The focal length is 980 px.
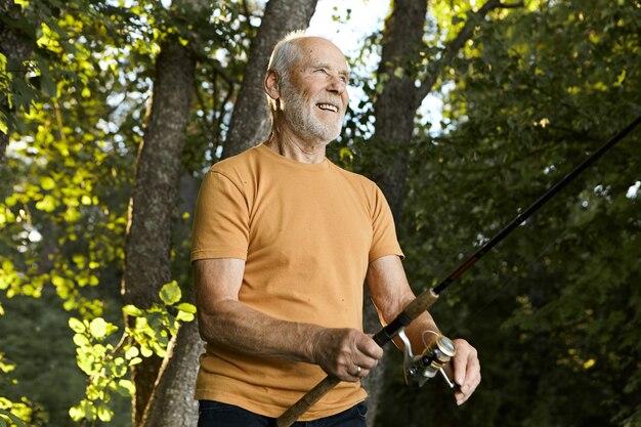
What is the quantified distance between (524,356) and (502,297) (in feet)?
3.89

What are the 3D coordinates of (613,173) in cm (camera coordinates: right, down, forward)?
(257, -35, 862)

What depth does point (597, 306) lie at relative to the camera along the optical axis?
12.6m

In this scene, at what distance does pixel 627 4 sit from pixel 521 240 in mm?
2328

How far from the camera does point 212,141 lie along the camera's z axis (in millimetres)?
8875

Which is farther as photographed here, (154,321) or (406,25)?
(406,25)

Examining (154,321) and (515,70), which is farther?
(515,70)

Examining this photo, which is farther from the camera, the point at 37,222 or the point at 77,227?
the point at 37,222

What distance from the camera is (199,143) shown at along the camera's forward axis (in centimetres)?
948

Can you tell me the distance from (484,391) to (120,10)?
12540mm

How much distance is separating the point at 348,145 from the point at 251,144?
7.74 feet

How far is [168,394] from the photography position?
17.9 feet

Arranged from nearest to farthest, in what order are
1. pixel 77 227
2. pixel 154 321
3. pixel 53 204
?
pixel 154 321 → pixel 53 204 → pixel 77 227

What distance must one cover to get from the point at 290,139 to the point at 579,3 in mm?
6532

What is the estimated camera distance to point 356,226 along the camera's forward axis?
278cm

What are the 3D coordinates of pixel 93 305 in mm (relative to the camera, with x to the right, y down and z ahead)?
(-1906, 774, 8266)

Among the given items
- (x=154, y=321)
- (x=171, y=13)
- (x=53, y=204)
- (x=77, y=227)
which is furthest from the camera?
(x=77, y=227)

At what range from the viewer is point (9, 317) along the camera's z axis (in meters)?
16.3

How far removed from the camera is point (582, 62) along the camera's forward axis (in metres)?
8.86

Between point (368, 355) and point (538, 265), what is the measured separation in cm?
1540

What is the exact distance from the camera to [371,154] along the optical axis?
25.3 feet

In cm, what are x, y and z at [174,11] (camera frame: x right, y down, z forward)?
(-98, -136, 663)

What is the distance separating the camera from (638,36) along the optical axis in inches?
350
